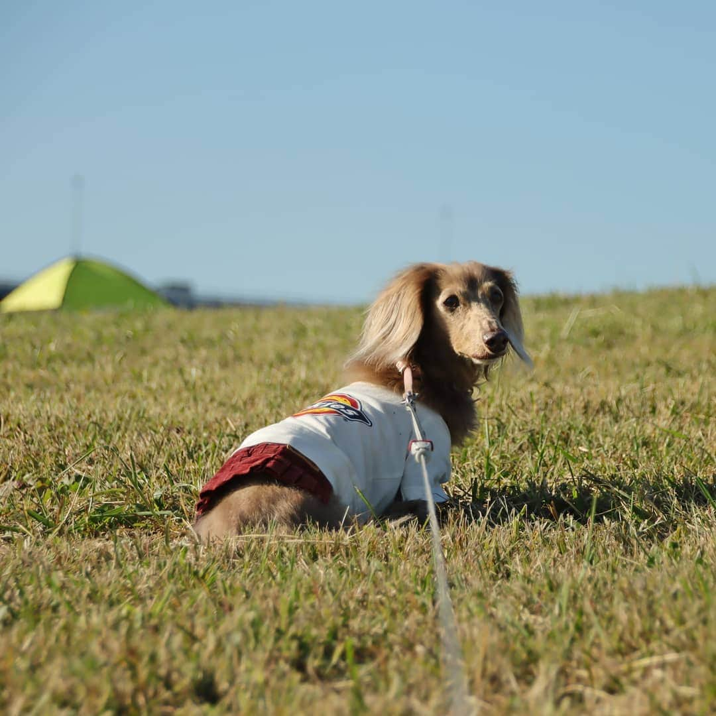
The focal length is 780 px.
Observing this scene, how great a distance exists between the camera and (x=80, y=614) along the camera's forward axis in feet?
6.87

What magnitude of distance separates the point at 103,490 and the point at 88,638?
5.17 feet

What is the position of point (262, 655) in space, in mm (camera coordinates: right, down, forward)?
(-217, 679, 1789)

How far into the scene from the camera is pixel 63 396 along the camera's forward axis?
5.33 m

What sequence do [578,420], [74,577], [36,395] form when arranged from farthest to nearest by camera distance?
[36,395]
[578,420]
[74,577]

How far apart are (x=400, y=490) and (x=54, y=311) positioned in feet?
31.9

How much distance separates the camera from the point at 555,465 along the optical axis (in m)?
3.78

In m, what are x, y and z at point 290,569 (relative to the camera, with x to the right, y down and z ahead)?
(-0.21, 0.65, 2.42)

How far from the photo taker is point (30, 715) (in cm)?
154

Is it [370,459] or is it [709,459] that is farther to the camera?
[709,459]

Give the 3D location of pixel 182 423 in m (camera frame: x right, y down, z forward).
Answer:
(-0.99, 0.37, 4.43)

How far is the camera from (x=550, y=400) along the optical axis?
5.00 m

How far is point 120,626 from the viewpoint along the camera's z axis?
6.34 ft

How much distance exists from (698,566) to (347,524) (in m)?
1.29

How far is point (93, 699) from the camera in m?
1.61

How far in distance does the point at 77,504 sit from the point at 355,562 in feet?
4.57

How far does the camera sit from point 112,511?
10.5 ft

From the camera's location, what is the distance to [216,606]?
2131 mm

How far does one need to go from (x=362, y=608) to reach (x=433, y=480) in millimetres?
1111

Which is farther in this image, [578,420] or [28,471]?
[578,420]

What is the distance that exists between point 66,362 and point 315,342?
92.4 inches

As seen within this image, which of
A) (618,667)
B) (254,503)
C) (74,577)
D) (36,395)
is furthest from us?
(36,395)
